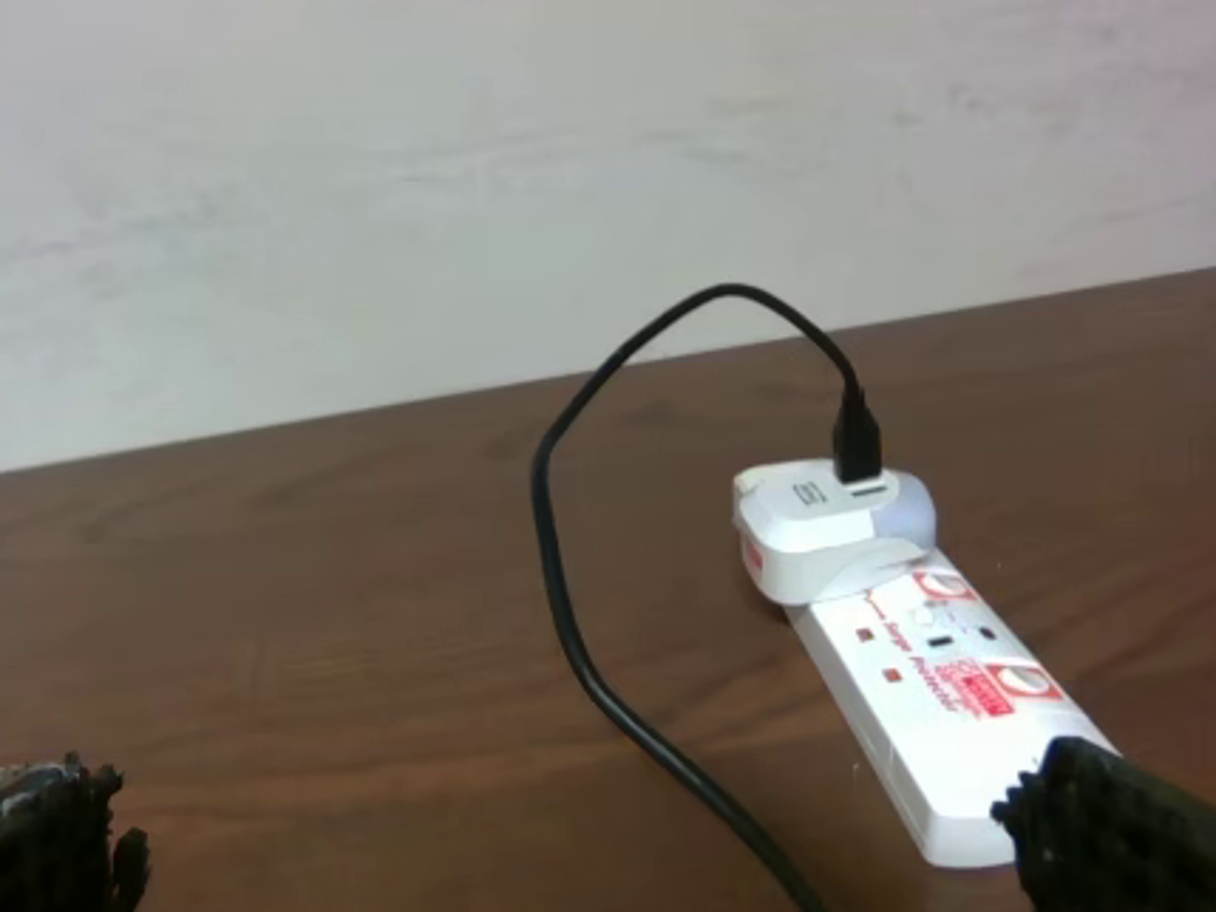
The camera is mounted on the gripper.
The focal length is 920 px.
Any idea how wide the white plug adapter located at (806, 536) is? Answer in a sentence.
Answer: The white plug adapter located at (806, 536) is approximately 7.1 cm in width.
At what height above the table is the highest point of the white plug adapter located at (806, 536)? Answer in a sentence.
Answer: Measured up from the table, the highest point of the white plug adapter located at (806, 536) is at 6.1 cm.
